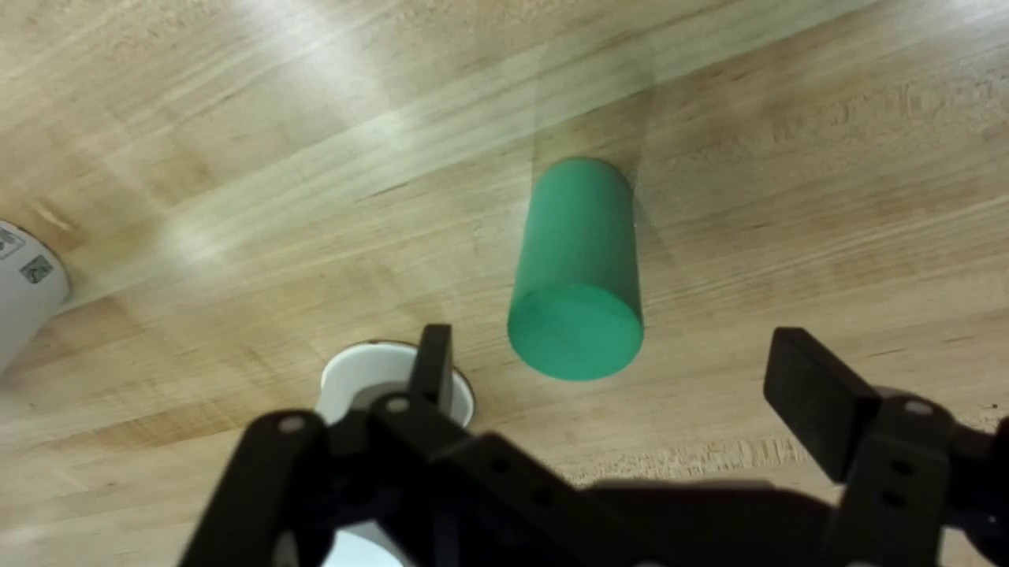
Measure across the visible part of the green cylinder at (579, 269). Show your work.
Real size ≈ 3.5 cm
Endpoints: (517, 269), (638, 269)
Size in pixels = 638 − 517 = 121 px
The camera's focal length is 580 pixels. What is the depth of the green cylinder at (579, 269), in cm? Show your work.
Depth = focal length × real size ÷ size in pixels = 580 × 3.5 ÷ 121 = 16.8 cm
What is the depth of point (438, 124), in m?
0.22
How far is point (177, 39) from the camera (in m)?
0.21
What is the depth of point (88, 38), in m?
0.22
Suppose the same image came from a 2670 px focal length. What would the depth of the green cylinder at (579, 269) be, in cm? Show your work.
Depth = focal length × real size ÷ size in pixels = 2670 × 3.5 ÷ 121 = 77.2 cm
